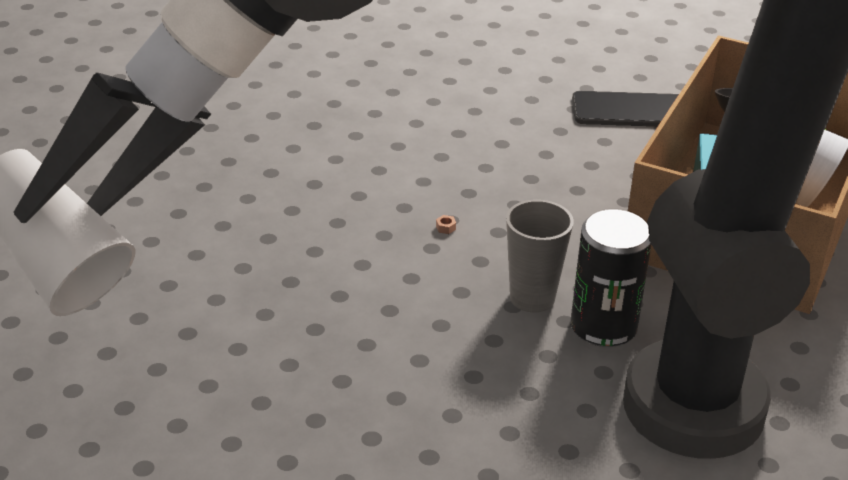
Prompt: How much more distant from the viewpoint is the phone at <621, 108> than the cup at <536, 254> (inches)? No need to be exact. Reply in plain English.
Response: Approximately 14 inches.

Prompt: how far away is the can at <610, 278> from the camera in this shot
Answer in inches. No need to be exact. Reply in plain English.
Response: The can at <610, 278> sits about 46 inches away.

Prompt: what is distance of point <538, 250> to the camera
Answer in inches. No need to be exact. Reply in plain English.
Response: The camera is 48 inches from point <538, 250>.

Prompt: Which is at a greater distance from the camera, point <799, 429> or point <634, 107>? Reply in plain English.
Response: Point <634, 107> lies farther out.

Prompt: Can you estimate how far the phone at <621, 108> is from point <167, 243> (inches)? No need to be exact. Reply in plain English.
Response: Best guess: 23 inches.

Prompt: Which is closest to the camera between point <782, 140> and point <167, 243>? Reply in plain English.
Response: I'd say point <782, 140>.

